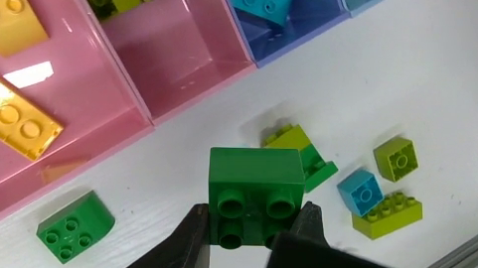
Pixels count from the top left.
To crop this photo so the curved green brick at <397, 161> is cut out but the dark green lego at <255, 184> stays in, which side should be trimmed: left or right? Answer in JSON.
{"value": "right"}

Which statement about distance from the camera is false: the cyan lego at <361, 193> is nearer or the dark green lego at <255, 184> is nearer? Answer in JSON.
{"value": "the cyan lego is nearer"}

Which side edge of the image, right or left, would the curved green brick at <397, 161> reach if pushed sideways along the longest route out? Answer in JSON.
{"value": "left"}

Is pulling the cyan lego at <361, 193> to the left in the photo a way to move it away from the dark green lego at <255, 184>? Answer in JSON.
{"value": "no"}

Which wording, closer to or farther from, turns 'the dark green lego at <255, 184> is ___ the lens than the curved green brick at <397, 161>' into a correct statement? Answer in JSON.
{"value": "closer to"}

